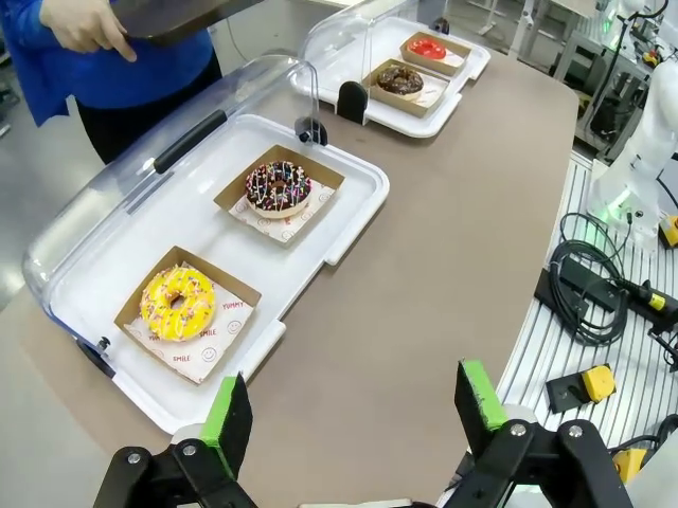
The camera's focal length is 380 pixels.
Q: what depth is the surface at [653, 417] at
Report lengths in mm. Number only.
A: 521
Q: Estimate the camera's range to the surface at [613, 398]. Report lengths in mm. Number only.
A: 548
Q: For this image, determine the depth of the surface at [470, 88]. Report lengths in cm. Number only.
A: 75.7
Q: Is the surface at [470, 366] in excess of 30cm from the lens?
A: No.
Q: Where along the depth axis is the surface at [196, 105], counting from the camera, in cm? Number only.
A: 38.9
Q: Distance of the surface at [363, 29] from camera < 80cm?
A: Yes.
